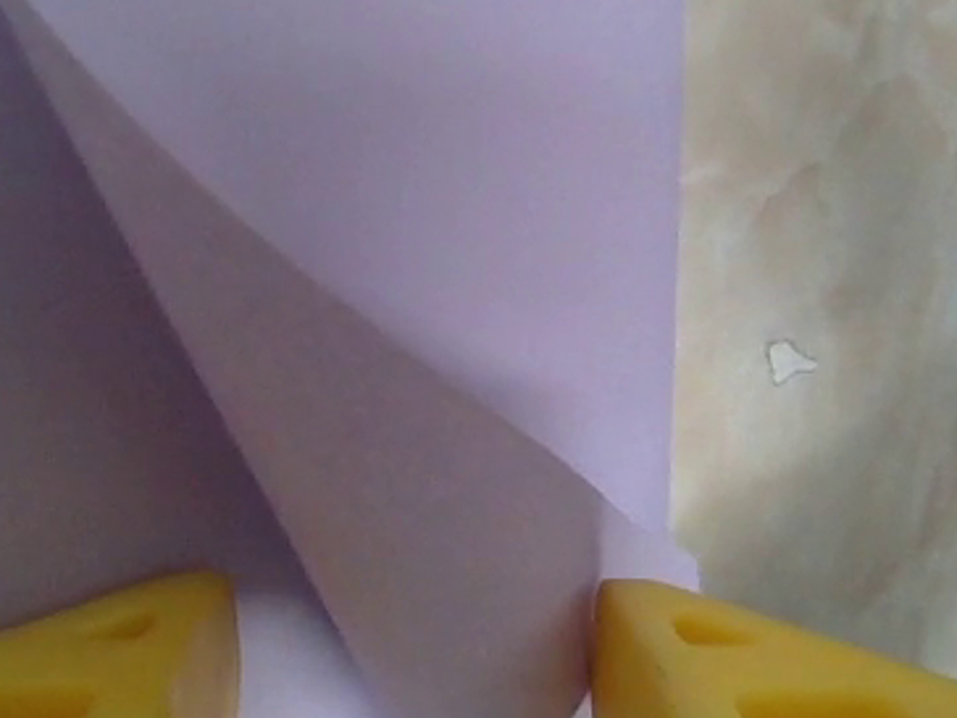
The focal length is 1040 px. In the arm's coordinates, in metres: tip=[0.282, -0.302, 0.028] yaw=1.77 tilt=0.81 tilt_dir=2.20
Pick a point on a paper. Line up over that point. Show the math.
Paper: at (372, 216)
Going straight down, the gripper lands at: (399, 620)
Error right in the image ≈ 0.004 m
Error up in the image ≈ 0.036 m
Image right, in the arm's axes = (cos(yaw), sin(yaw)) = (cos(1.77), sin(1.77)) = (-0.198, 0.980)
Image up, in the arm's axes = (-sin(yaw), cos(yaw)) = (-0.980, -0.198)
Move = error right × image right + error up × image up = 0.004 × (-0.198, 0.980) + 0.036 × (-0.980, -0.198) = (-0.036, -0.003) m
New position = tip + move = (0.282, -0.302) + (-0.036, -0.003) = (0.246, -0.305) m
Distance to move = √((-0.036)² + (-0.003)²) = 0.036 m
Lined up before the move (within 0.02 m)? 0.036 ≥ 0.02, so no
